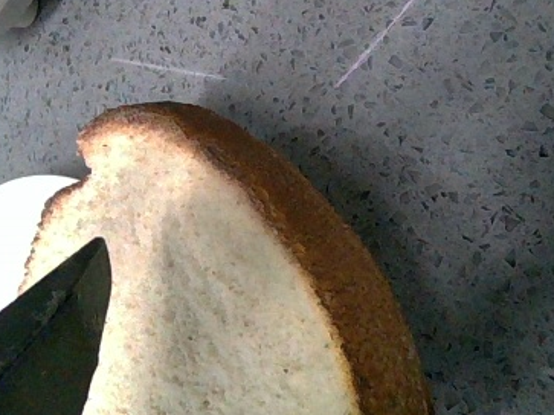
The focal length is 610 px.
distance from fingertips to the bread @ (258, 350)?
Roughly 0.8 inches
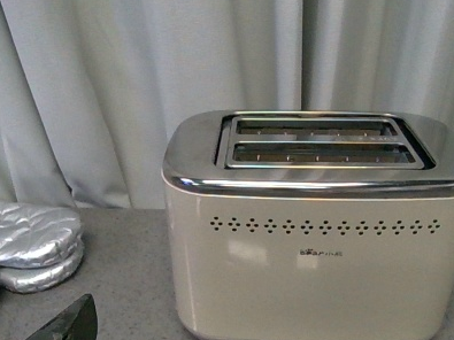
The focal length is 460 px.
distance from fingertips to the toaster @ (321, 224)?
Roughly 9.4 inches
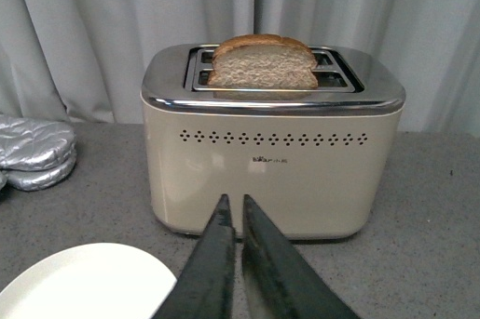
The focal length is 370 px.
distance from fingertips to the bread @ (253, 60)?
Roughly 10.0 inches
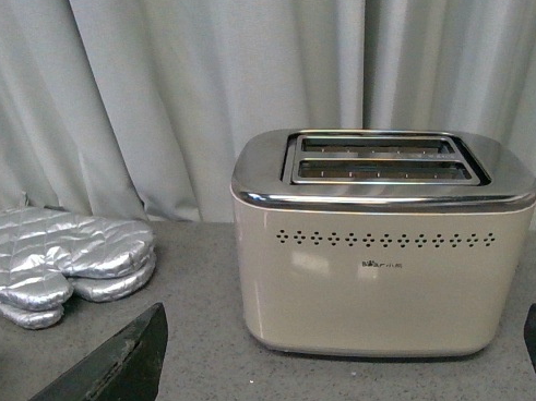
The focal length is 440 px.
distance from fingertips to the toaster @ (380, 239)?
Roughly 9.5 inches
